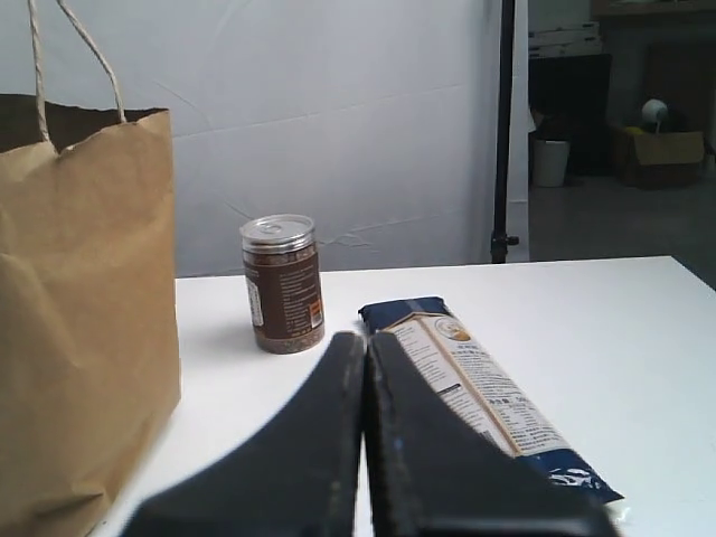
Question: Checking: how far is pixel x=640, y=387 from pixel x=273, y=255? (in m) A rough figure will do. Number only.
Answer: 0.33

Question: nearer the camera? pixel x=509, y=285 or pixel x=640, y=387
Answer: pixel x=640, y=387

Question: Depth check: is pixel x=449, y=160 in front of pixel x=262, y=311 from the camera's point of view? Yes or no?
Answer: No

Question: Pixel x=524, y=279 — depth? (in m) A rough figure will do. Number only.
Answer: 0.66

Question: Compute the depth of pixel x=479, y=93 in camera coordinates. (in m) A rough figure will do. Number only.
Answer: 0.88

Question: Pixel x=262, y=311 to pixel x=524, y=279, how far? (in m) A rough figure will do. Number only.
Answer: 0.32

